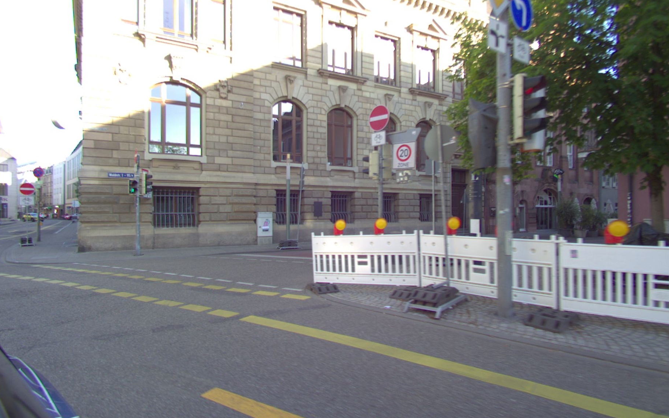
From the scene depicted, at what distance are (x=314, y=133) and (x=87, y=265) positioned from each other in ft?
40.8

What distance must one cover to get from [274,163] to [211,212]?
3987 millimetres

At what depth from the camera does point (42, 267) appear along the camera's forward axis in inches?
415

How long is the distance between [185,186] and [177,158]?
1.39m

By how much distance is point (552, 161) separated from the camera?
3167cm

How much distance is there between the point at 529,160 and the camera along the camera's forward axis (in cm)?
977

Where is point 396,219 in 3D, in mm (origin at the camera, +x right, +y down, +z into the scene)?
(3904, 642, 23067)

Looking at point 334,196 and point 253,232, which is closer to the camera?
point 253,232

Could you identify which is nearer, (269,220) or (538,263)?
(538,263)

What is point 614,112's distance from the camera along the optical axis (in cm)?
738

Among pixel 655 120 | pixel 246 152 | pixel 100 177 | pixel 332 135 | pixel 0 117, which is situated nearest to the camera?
pixel 655 120

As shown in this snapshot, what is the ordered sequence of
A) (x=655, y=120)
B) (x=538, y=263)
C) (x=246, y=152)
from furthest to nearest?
(x=246, y=152) → (x=655, y=120) → (x=538, y=263)

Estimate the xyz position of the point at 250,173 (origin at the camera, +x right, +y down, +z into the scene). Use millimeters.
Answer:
(-4179, -1723, 18091)

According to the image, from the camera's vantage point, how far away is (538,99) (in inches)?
185

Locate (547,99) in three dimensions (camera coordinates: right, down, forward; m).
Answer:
(2.76, -1.38, 4.73)

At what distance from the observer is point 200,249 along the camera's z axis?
625 inches

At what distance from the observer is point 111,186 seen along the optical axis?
15233mm

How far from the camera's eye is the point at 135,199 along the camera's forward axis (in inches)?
584

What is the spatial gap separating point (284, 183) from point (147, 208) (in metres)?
6.59

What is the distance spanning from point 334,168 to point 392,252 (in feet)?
46.9

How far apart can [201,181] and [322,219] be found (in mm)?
6703

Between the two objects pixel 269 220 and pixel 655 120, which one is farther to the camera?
pixel 269 220

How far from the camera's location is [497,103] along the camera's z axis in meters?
5.07
